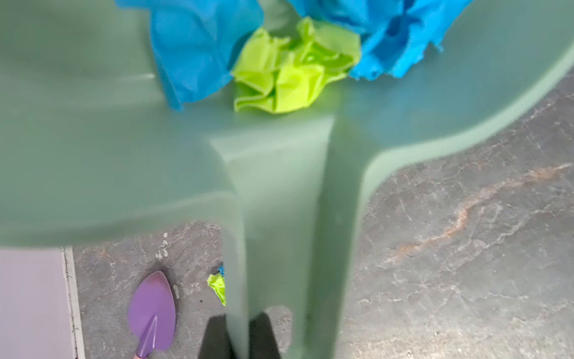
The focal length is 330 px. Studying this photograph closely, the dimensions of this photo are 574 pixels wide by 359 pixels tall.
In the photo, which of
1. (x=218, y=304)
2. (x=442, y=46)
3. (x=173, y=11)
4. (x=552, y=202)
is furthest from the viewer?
(x=218, y=304)

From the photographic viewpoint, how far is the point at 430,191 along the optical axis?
377 millimetres

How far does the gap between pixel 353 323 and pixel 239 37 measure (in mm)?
374

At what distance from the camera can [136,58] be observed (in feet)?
0.233

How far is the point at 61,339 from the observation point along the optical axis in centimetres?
48.8

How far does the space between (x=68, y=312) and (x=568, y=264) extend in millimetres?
606

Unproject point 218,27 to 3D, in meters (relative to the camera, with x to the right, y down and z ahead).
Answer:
(-0.015, -0.032, 0.071)

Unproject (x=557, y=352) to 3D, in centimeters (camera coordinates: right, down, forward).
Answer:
(24.0, 14.4, 36.5)

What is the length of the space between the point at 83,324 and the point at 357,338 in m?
0.379

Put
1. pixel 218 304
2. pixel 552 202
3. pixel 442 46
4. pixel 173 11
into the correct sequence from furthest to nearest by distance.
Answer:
pixel 218 304 → pixel 552 202 → pixel 442 46 → pixel 173 11

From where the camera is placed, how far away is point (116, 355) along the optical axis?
0.453 metres

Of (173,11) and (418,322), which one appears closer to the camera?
(173,11)

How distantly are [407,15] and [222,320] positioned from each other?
8.4cm

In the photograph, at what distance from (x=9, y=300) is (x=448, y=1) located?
0.582 m

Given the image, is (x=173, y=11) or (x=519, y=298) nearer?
(x=173, y=11)

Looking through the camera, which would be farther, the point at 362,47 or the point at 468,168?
the point at 468,168

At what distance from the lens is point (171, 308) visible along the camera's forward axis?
421mm

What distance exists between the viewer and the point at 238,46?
75 millimetres

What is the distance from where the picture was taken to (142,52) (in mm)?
71

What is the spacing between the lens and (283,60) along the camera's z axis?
0.077 metres

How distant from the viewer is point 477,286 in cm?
37.4

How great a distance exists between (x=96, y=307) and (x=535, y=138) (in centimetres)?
55.7

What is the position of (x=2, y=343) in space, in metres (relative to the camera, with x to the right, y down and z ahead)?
(-0.385, 0.208, 0.411)
